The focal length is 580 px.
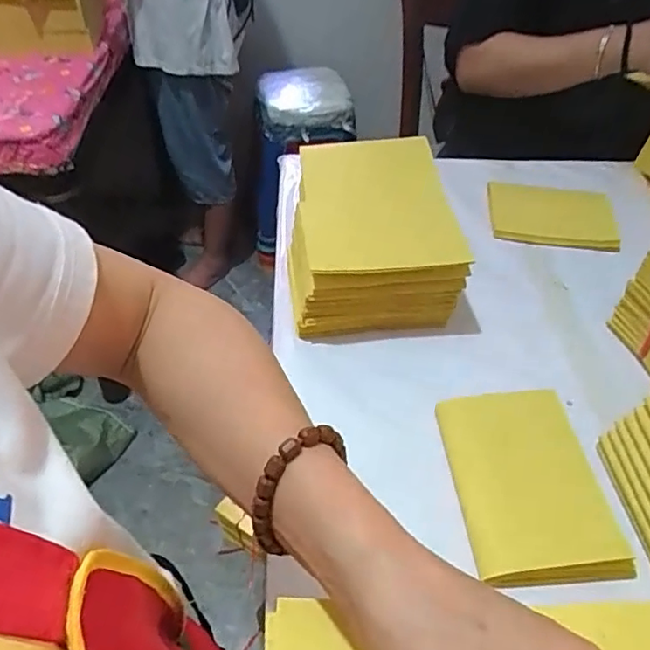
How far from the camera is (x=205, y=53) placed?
1460mm

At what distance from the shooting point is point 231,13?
145.7 cm

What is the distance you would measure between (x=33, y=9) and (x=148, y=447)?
118.4 centimetres

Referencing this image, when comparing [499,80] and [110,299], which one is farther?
[499,80]

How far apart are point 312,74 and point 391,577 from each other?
1.93 m

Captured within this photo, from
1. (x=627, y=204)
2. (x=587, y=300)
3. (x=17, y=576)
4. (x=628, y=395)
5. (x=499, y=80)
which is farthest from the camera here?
(x=499, y=80)

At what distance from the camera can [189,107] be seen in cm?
156.2

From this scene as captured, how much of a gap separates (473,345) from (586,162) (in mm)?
474

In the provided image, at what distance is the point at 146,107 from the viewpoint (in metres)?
1.67

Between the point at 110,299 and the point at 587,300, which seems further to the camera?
the point at 587,300

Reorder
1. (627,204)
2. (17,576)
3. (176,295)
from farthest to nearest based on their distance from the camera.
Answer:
(627,204), (176,295), (17,576)

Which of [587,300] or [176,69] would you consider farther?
[176,69]

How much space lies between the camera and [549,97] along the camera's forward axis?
93.5cm

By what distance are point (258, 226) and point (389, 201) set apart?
1.42 metres

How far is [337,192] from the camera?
26.77 inches

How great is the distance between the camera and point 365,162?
2.287 feet

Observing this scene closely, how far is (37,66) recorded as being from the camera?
4.004 ft

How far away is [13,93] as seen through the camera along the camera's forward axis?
121.6cm

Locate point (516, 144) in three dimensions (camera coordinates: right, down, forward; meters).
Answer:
(0.349, -0.328, 1.059)

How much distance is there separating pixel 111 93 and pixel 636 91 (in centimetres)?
140.2

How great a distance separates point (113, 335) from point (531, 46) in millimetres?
852

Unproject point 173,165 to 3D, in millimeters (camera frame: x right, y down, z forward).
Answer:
(-471, -495, 1809)

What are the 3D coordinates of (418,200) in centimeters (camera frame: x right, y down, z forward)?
(10.1, -13.5, 63.0)
